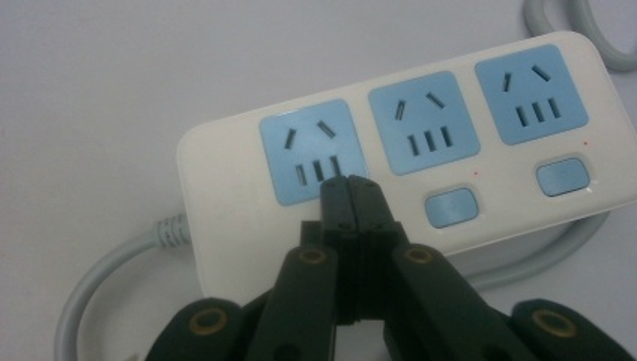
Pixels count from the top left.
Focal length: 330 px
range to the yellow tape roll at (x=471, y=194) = Yellow tape roll not visible.
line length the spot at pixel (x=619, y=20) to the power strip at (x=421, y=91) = 12.1 cm.
